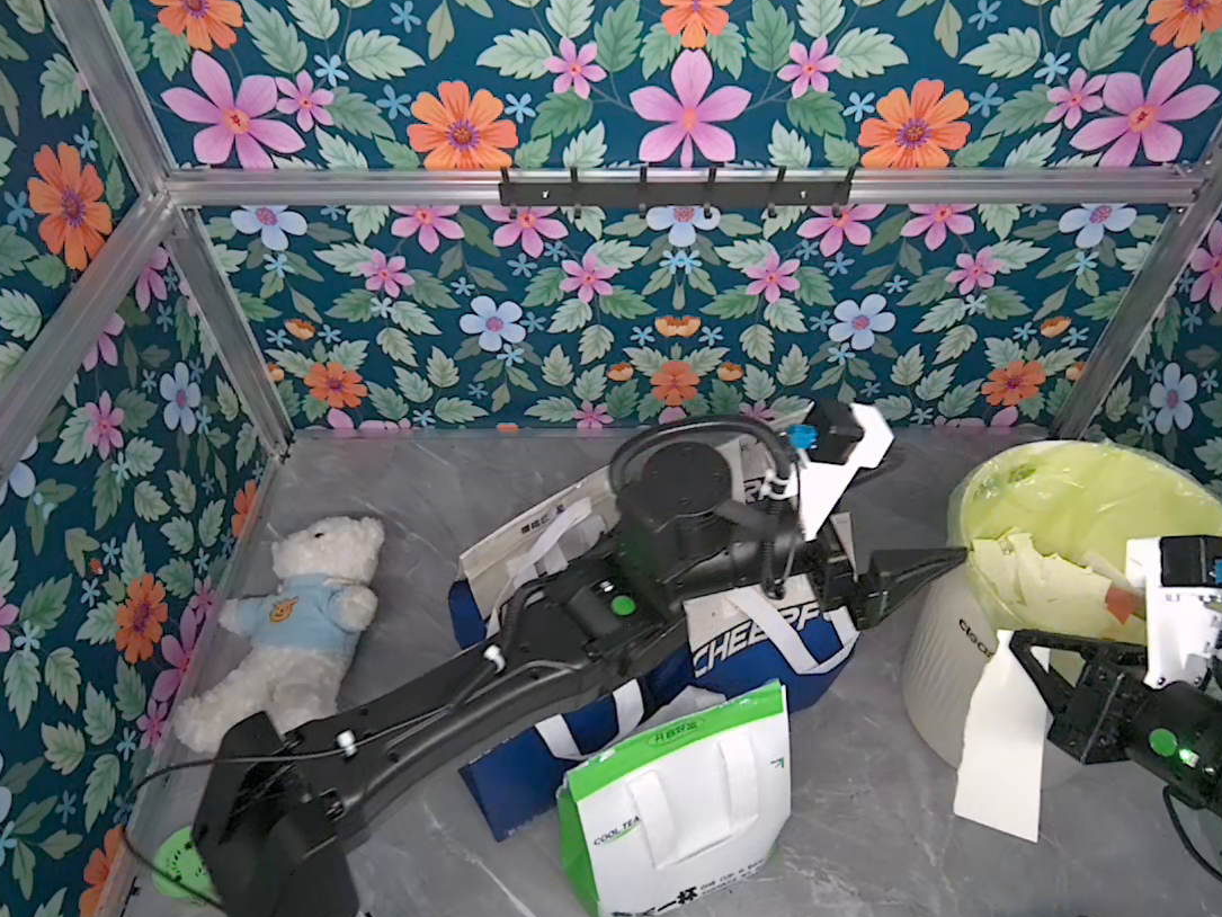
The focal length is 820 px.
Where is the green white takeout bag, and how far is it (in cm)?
(703, 809), 73.8 cm
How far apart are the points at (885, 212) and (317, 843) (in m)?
0.916
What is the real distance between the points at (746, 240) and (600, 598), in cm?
64.6
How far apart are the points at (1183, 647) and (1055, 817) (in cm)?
47.0
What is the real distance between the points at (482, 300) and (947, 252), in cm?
60.0
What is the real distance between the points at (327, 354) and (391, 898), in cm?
71.5
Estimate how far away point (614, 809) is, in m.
0.678
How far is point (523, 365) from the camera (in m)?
1.173
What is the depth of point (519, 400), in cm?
122.5
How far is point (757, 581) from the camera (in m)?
0.571
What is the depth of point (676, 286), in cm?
107.8
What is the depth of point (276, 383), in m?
1.201
